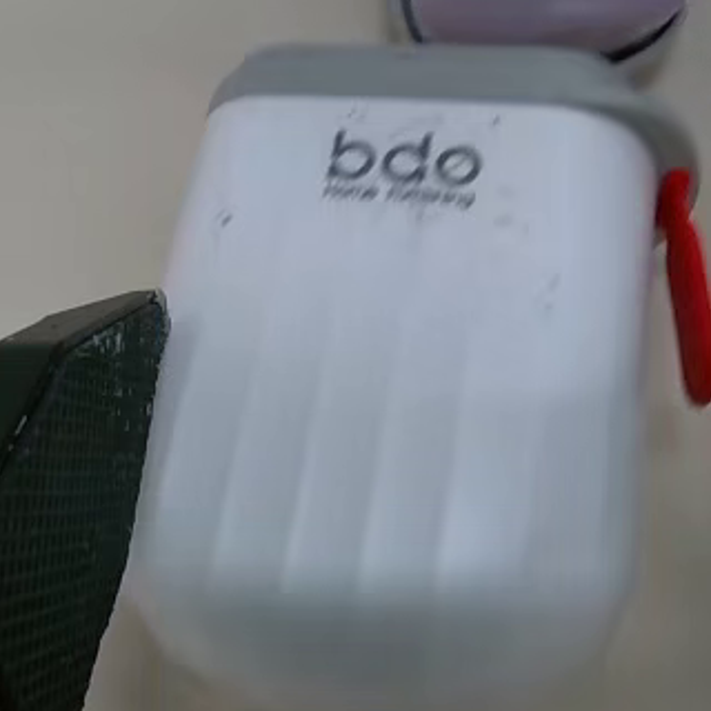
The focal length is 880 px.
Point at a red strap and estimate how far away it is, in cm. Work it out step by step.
Position in the image: (689, 296)
Endpoints: (670, 173), (708, 403)
Apparent size = √((708 - 670)² + (403 - 173)²) = 233 px
Actual size ≈ 2.9 cm
Distance from the camera = focal length × actual size / apparent size = 880 × 2.9 / 233 = 11.0 cm
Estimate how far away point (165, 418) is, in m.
0.089
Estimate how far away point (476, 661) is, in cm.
7.9
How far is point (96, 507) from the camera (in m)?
0.081
